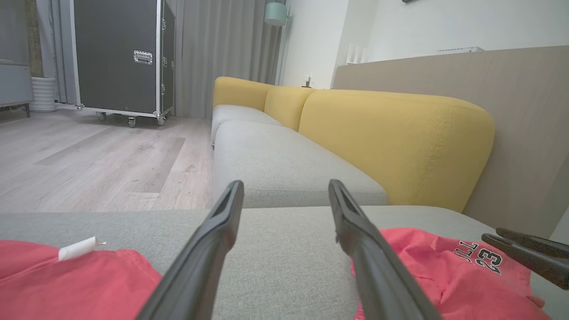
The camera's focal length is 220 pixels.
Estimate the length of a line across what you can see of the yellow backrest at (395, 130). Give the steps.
Physical size ≈ 42.1 cm
Edge pixels: (388, 196), (400, 93)
Apparent size = √((400 − 388)² + (196 − 93)²) = 104 px
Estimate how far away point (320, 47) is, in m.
2.067
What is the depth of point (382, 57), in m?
1.686
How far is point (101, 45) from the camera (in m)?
1.861
